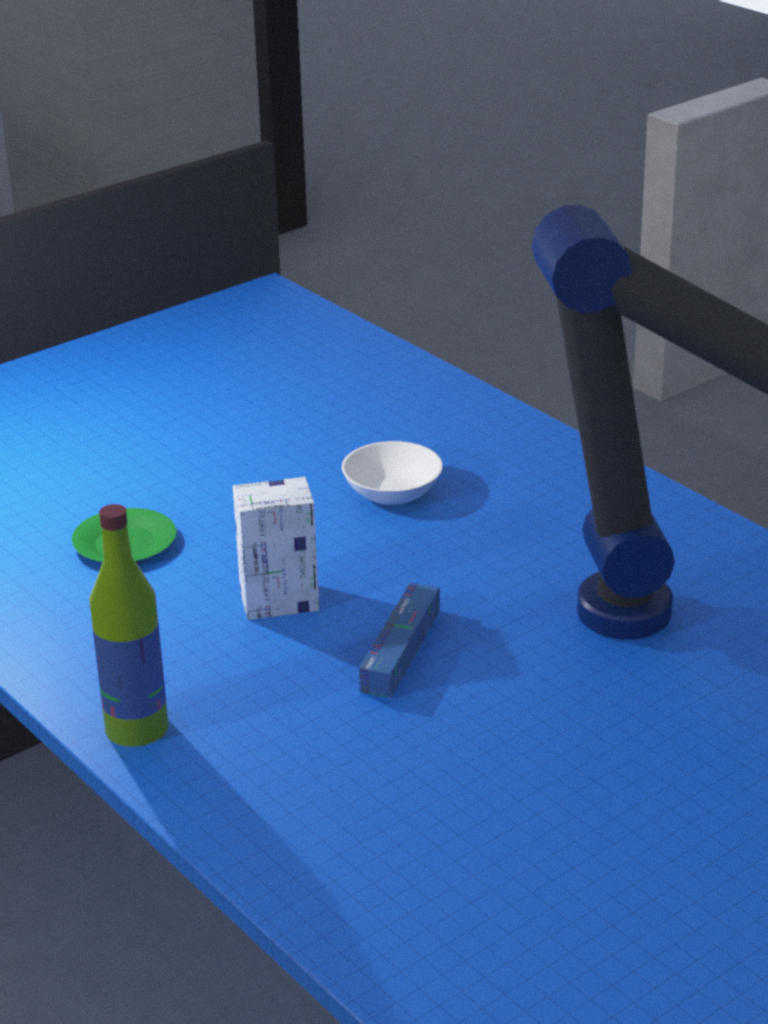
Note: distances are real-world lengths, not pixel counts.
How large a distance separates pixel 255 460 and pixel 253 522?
0.442 metres

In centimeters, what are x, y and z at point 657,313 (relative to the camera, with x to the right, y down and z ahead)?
(30.9, -22.4, 213.2)

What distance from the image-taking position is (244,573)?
2.400 meters

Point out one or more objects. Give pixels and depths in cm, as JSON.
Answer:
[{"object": "box", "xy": [276, 547], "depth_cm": 239.0}, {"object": "bowl", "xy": [392, 471], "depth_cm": 274.0}]

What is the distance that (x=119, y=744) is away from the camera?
2.220m

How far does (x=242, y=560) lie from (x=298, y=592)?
8.7cm

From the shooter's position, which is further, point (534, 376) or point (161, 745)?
point (534, 376)

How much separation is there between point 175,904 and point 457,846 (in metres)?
1.158

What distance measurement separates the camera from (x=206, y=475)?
2762 millimetres

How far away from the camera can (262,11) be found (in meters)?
5.170

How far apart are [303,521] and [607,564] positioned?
0.384 metres

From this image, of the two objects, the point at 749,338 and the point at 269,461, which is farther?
the point at 269,461

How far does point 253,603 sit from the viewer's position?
7.960ft

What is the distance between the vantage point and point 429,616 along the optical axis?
94.47 inches

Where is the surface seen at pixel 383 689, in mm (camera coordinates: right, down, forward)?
(-1, 215, 2284)

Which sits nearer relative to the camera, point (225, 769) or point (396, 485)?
point (225, 769)

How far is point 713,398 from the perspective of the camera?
457.3 centimetres

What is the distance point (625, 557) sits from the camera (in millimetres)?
2324
